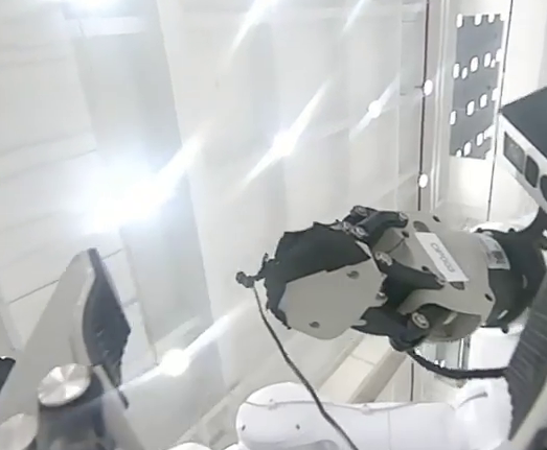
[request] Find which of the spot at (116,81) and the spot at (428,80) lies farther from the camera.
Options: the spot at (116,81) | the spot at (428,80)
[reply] the spot at (428,80)
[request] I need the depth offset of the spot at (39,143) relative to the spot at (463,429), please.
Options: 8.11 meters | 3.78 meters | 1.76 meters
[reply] 3.78 meters
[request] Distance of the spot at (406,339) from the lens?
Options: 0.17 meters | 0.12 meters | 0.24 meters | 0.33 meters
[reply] 0.24 meters
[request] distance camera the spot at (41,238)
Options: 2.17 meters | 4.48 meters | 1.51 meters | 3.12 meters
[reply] 4.48 meters
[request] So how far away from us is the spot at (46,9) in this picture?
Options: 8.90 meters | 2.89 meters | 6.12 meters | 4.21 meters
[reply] 4.21 meters
